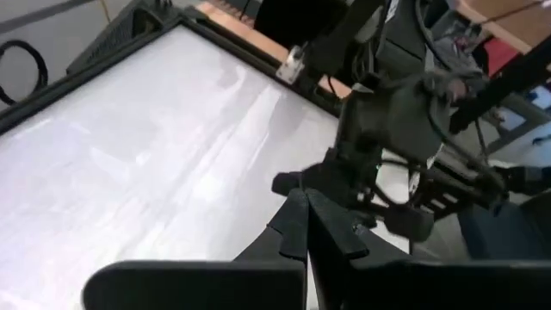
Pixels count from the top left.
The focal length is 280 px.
* **the surface at column 166, row 70 z-depth:** 613 millimeters
* **depth separation the surface at column 90, row 113 to the surface at column 287, row 96:** 250 millimeters
* **camera depth of the surface at column 502, row 21:** 1899 millimeters
* **line length the surface at column 502, row 21 to the surface at column 166, row 70:** 2326 millimeters
* **greater camera distance (the surface at column 189, row 235, the surface at column 460, row 223):** The surface at column 460, row 223
